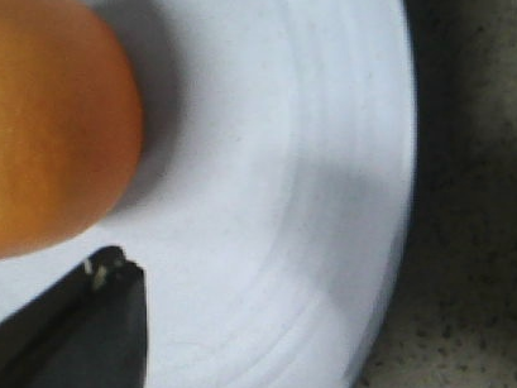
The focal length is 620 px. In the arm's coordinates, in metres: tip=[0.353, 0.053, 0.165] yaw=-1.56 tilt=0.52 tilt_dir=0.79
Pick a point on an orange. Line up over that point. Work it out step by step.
Orange: pixel (34, 119)
Spot straight below the gripper: (377, 261)
Error right in the picture ~ -0.072 m
Error up in the picture ~ 0.033 m
Picture right, in the arm's axes = (cos(yaw), sin(yaw)) = (cos(-1.56), sin(-1.56)) = (0.011, -1.000)
Picture up, in the arm's axes = (-sin(yaw), cos(yaw)) = (1.000, 0.011)
Move = error right * picture right + error up * picture up = -0.072 * (0.011, -1.000) + 0.033 * (1.000, 0.011) = (0.032, 0.072) m
New position = tip + move = (0.353, 0.053) + (0.032, 0.072) = (0.385, 0.125) m
Distance to move = sqrt(0.032**2 + 0.072**2) = 0.079 m
Lined up already (within 0.02 m)? 0.079 >= 0.02, so no
